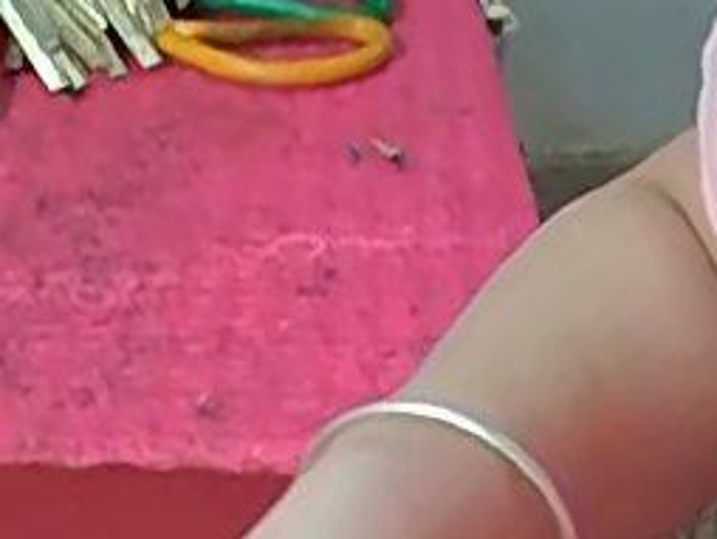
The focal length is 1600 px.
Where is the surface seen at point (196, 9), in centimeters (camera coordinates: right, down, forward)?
(-7.0, -11.2, 69.1)

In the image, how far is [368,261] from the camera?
55.2 centimetres

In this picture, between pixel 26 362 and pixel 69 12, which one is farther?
pixel 69 12

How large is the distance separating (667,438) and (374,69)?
13.42 inches

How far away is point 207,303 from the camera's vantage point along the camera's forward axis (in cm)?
52.9

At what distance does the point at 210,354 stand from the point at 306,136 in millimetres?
136

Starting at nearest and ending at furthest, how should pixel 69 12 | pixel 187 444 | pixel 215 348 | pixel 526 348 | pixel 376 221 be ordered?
pixel 526 348 → pixel 187 444 → pixel 215 348 → pixel 376 221 → pixel 69 12

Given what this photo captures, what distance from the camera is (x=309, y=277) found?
0.544m

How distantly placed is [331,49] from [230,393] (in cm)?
22.1

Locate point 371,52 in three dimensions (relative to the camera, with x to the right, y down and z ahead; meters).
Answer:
(0.005, -0.091, 0.669)

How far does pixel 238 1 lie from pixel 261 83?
6.4 centimetres

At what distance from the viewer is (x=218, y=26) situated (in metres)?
0.682

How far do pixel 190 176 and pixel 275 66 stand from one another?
0.086 metres

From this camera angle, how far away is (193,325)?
1.711 ft

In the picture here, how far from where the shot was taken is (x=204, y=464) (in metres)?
0.453

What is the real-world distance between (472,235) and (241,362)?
0.105m

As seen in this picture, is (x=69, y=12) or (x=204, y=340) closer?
(x=204, y=340)

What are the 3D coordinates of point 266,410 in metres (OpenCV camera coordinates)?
(-0.028, 0.042, 0.484)

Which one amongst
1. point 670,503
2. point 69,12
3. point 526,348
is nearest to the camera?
point 526,348

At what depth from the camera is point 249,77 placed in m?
0.656

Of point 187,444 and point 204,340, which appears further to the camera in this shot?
point 204,340

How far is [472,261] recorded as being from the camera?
1.823ft

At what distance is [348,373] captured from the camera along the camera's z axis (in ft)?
1.646
